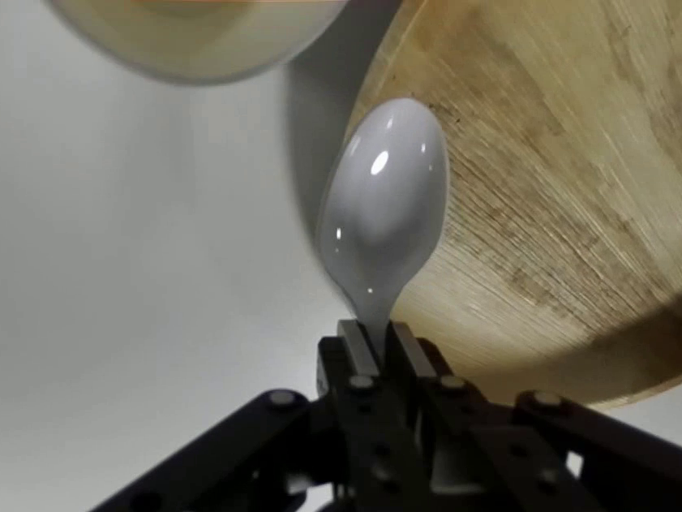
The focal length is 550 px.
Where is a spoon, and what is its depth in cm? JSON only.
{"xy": [383, 195], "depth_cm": 16.7}
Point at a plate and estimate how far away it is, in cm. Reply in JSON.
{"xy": [565, 162], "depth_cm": 24.5}
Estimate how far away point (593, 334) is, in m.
0.291
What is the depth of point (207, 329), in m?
0.256
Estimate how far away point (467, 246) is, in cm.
25.5
